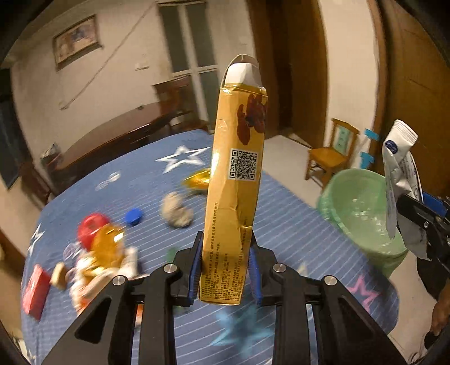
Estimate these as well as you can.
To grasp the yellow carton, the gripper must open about 26 millimeters.
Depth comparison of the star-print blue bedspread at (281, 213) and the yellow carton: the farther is the star-print blue bedspread.
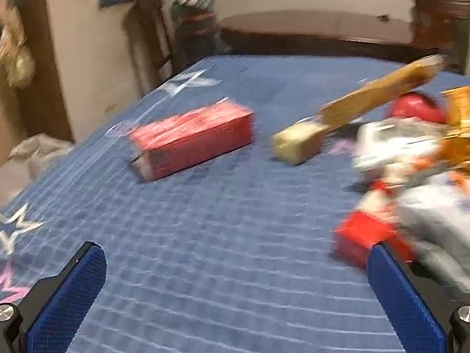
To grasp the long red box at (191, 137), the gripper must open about 59 millimeters.
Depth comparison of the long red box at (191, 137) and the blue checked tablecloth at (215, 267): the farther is the long red box.
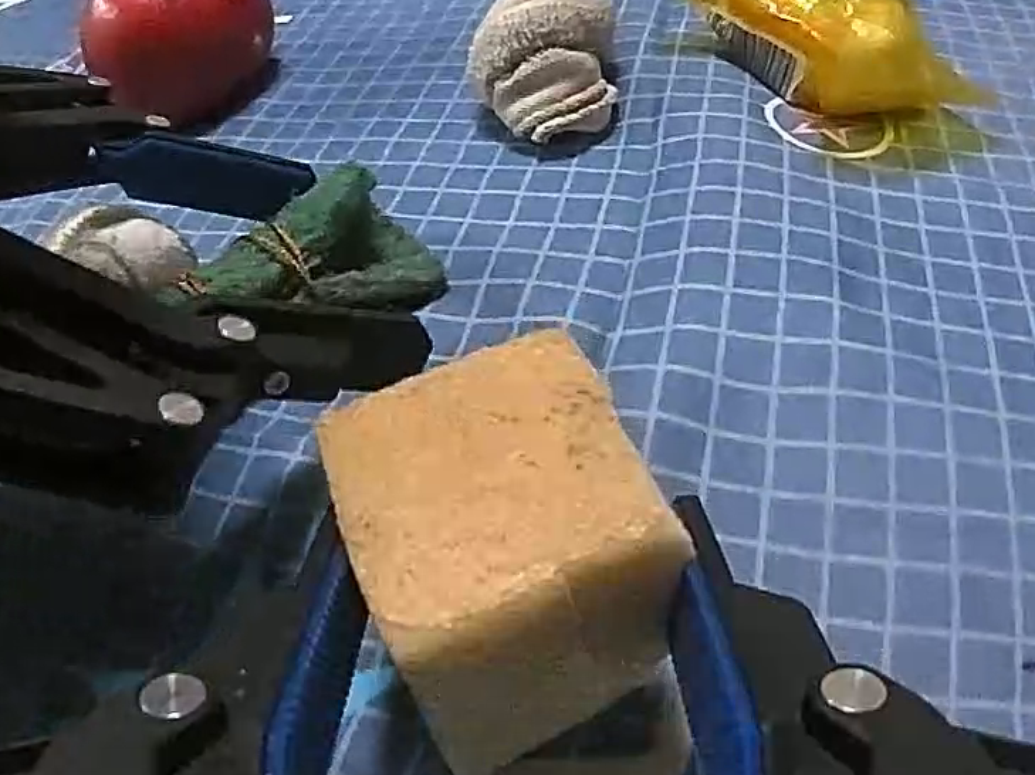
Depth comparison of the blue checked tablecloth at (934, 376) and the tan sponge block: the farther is the blue checked tablecloth.
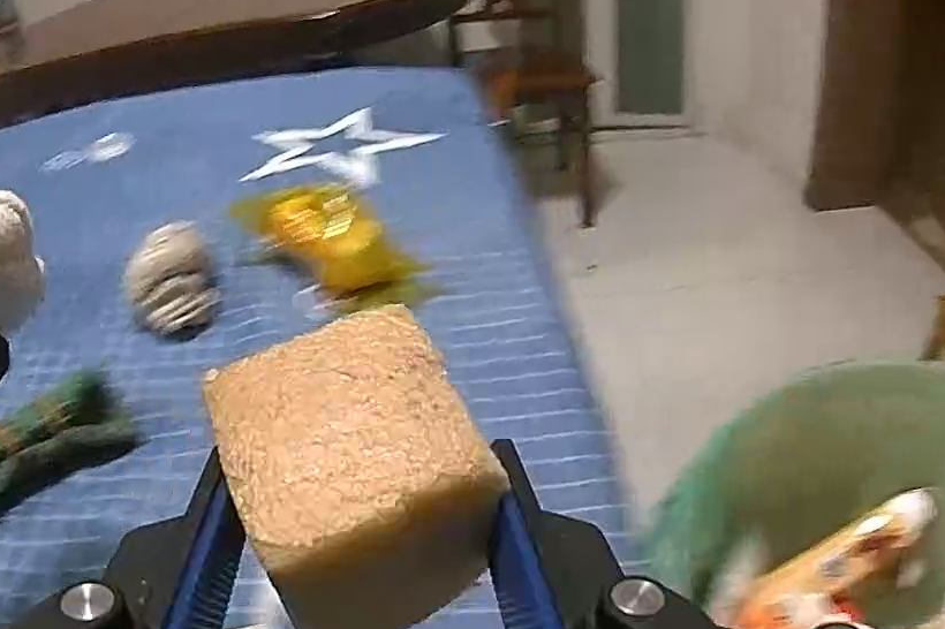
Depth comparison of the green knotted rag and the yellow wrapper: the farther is the yellow wrapper.
